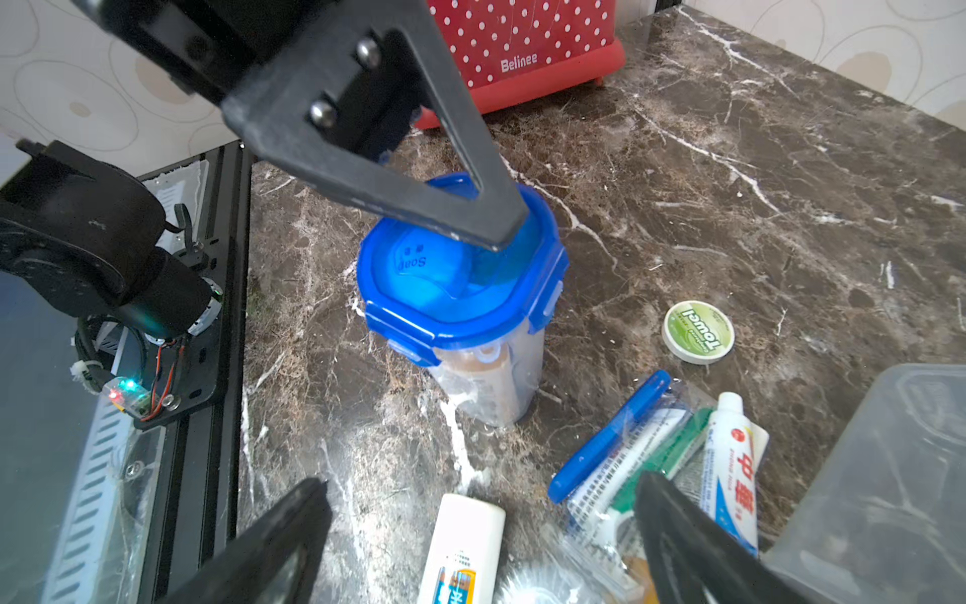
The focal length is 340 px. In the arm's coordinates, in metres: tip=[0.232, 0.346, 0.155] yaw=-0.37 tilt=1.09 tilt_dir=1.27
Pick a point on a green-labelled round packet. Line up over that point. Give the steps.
Green-labelled round packet: at (699, 330)
Spot straight below the gripper: (513, 529)
Error right in the image ≈ 0.143 m
Error up in the image ≈ 0.115 m
Image right, in the arm's axes = (cos(yaw), sin(yaw)) = (cos(-0.37), sin(-0.37)) = (0.932, -0.362)
Image up, in the arm's axes = (-sin(yaw), cos(yaw)) = (0.362, 0.932)
Move = error right * image right + error up * image up = 0.143 * (0.932, -0.362) + 0.115 * (0.362, 0.932) = (0.175, 0.055) m
Target = tip + move = (0.232, 0.346) + (0.175, 0.055) = (0.407, 0.401) m
Length of the move = sqrt(0.175^2 + 0.055^2) = 0.183 m
Lined up to begin with (within 0.02 m)? 0.183 >= 0.02, so no
